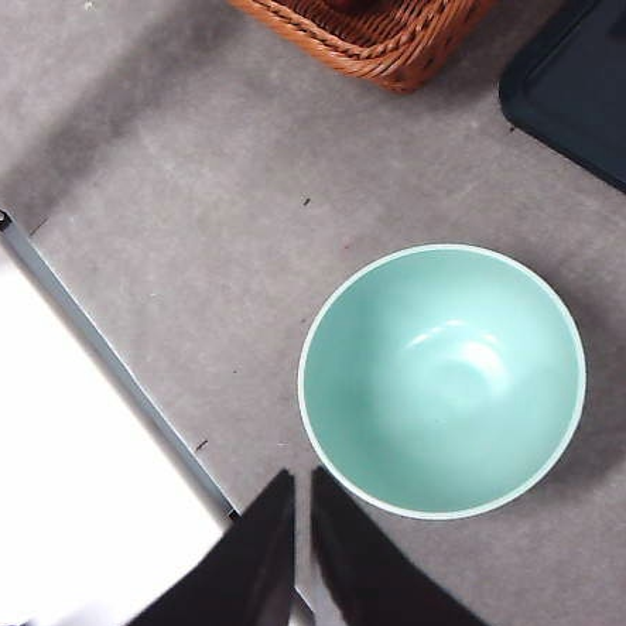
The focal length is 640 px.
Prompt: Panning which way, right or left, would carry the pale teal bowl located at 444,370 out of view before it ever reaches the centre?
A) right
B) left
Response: B) left

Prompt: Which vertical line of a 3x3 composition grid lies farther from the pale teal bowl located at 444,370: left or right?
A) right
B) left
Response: B) left

